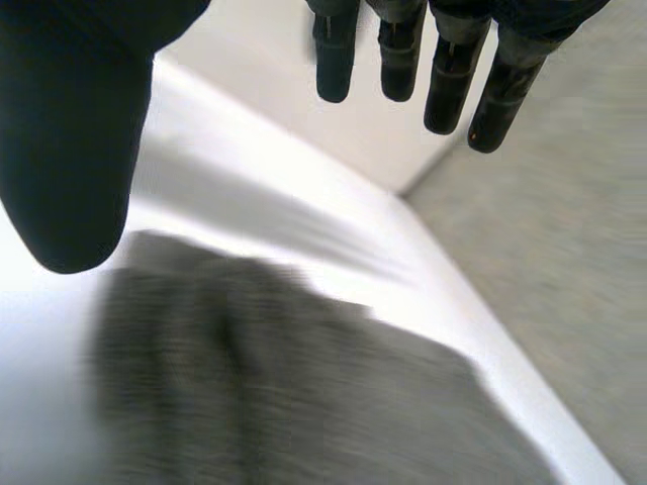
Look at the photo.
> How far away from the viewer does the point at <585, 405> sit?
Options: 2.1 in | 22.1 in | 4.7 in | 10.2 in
22.1 in
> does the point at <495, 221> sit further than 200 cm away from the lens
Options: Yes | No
No
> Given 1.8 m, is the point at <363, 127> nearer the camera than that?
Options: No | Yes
Yes
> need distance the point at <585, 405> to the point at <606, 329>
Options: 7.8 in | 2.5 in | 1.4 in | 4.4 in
4.4 in
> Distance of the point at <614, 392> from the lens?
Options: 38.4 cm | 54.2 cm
54.2 cm
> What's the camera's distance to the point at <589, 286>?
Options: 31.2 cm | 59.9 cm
59.9 cm
